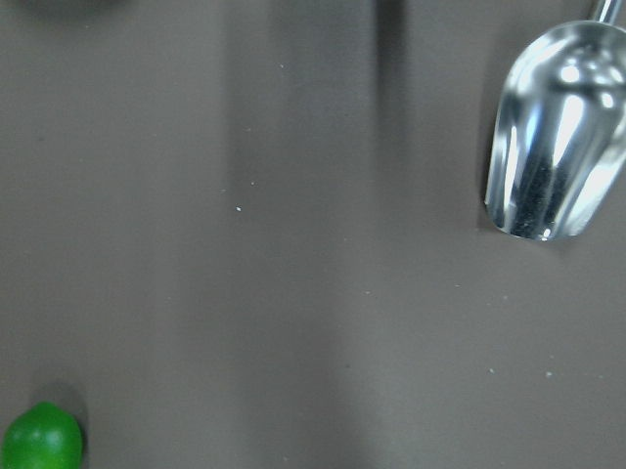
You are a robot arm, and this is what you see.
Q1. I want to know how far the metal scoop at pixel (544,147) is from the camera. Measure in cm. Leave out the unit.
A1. 31.7

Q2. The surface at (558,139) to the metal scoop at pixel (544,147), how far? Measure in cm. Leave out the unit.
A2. 1.1

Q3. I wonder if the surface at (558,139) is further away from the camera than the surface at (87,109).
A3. No.

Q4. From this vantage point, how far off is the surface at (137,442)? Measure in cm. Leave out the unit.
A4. 35.8

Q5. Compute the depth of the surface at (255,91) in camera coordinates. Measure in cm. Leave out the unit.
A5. 36.1

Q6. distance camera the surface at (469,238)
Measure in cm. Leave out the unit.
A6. 34.3

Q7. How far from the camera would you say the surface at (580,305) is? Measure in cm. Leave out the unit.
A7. 33.4

